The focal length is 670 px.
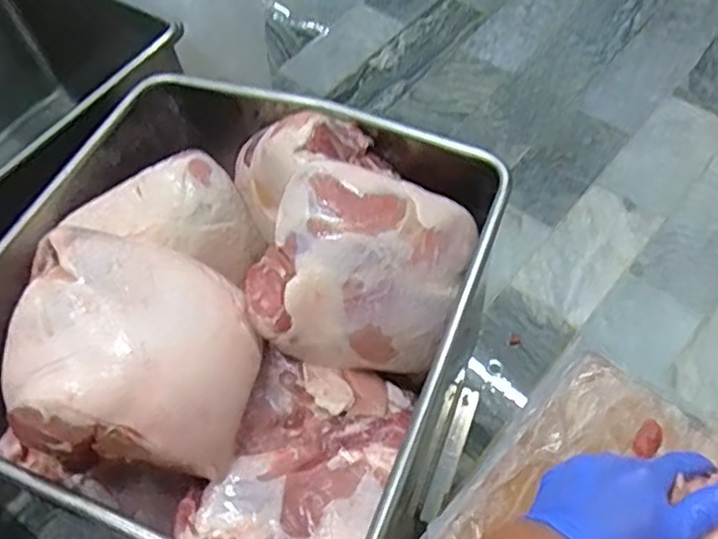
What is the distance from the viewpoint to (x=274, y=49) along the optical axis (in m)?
1.936

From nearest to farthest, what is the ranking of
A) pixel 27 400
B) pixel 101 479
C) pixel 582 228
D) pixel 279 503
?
1. pixel 27 400
2. pixel 279 503
3. pixel 101 479
4. pixel 582 228

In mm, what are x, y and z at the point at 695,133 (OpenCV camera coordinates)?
(857, -346, 1699)

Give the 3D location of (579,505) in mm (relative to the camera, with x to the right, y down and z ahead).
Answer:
(148, 158, 448)

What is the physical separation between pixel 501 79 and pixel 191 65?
871 mm

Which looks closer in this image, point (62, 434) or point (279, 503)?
point (62, 434)

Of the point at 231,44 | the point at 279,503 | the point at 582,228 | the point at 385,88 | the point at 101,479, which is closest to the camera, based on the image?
the point at 279,503

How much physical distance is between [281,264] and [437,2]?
1.421 m

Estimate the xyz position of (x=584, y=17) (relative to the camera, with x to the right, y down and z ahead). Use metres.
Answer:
(0.645, -0.720, 1.912)

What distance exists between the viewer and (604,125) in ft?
5.749

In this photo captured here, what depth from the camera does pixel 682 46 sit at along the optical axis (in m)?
1.831

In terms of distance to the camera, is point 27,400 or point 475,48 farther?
point 475,48

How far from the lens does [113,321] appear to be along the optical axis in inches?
30.68

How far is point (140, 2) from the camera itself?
132.5cm

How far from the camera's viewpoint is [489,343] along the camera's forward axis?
1.516 metres

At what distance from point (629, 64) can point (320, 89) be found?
84.7 centimetres

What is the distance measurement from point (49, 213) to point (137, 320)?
0.328 m

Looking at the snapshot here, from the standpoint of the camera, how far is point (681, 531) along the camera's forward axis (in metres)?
0.437

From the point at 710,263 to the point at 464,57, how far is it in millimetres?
845

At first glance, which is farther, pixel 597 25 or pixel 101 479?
pixel 597 25

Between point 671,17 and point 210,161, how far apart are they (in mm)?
1491

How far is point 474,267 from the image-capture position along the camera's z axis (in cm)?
86.5

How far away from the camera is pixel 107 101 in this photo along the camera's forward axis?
107.7 cm
